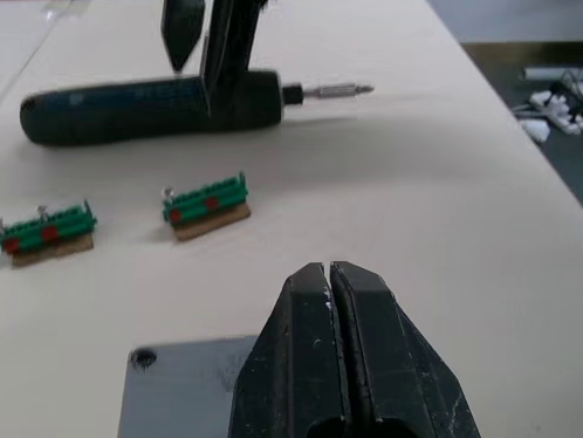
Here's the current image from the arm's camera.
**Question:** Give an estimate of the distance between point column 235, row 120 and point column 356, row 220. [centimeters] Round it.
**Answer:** 11

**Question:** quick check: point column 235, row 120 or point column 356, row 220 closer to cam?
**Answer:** point column 356, row 220

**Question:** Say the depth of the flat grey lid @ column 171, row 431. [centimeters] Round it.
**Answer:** 12

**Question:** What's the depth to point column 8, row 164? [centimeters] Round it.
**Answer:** 31

